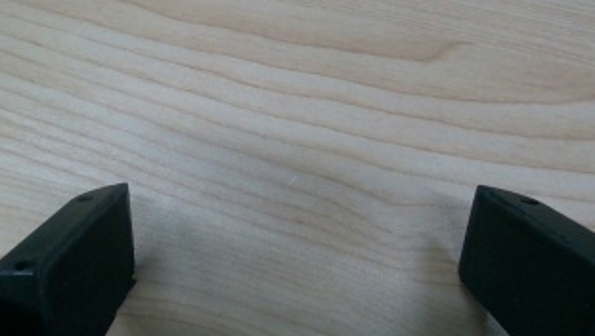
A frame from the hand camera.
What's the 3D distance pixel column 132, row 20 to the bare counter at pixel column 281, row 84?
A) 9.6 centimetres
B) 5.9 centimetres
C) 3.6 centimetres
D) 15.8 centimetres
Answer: B)
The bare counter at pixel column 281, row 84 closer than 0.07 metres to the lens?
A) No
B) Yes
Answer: A)
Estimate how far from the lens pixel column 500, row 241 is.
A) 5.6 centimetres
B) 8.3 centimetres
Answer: B)
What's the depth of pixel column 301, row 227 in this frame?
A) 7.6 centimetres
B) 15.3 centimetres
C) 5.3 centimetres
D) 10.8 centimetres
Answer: D)
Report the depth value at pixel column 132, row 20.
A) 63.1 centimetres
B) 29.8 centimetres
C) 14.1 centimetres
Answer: C)
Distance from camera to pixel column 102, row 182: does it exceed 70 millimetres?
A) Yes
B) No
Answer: A)
